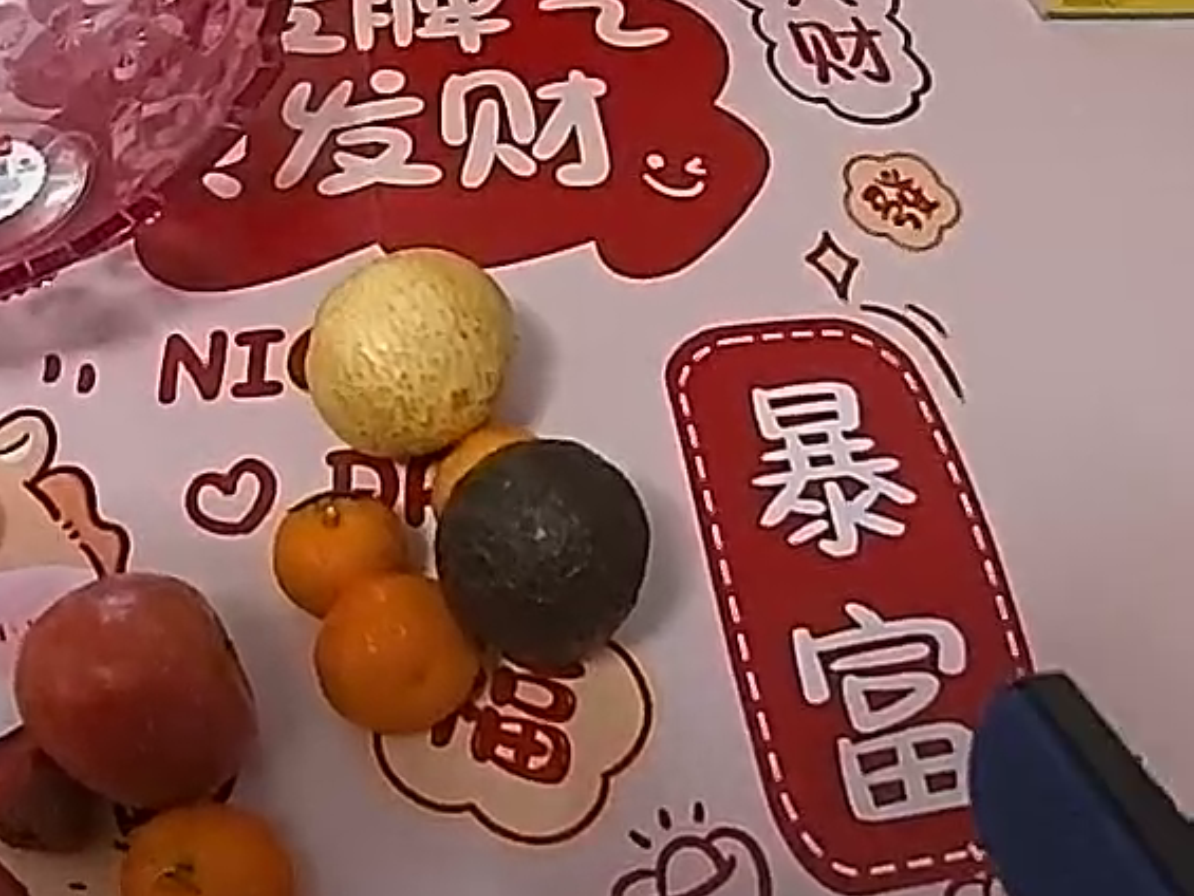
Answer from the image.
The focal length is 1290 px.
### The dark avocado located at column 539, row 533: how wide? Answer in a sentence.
The physical width of the dark avocado located at column 539, row 533 comes out to 5.5 cm.

